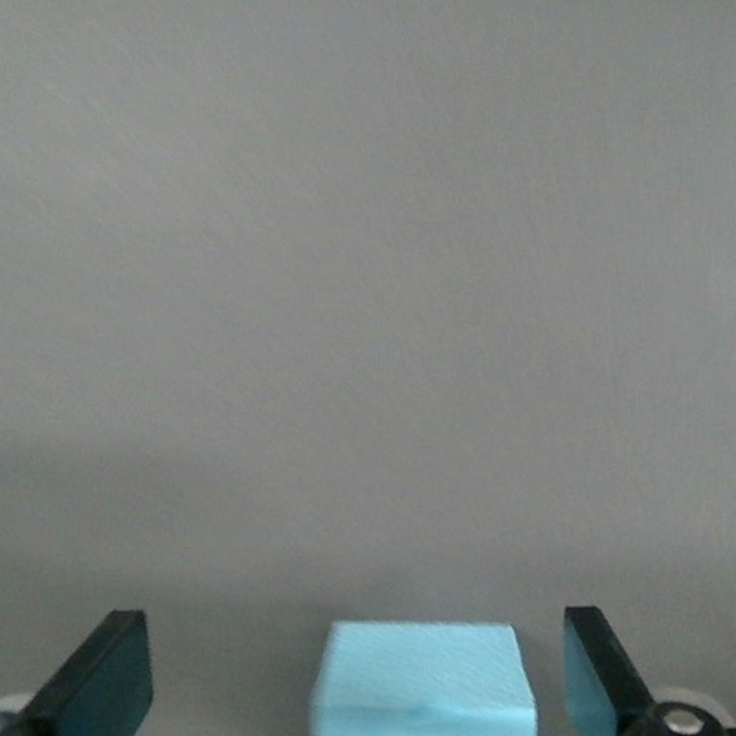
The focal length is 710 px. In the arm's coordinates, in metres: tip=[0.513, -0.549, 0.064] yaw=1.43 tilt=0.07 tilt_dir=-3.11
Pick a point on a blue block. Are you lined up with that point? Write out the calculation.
Blue block: pixel (421, 720)
Where the gripper would land: (376, 572)
Gap right in the picture ≈ 0.014 m
Gap up in the picture ≈ -0.025 m
Picture right, in the arm's axes = (cos(yaw), sin(yaw)) = (cos(1.43), sin(1.43)) = (0.140, 0.990)
Picture up, in the arm's axes = (-sin(yaw), cos(yaw)) = (-0.990, 0.140)
Move = gap right · picture right + gap up · picture up = 0.014 · (0.140, 0.990) + (-0.025) · (-0.990, 0.140) = (0.027, 0.010) m
Goal = tip + move = (0.513, -0.549) + (0.027, 0.010) = (0.540, -0.539) m
Distance to move = √(0.027² + 0.010²) = 0.029 m
Lined up (within 0.02 m)? 0.029 ≥ 0.02, so no
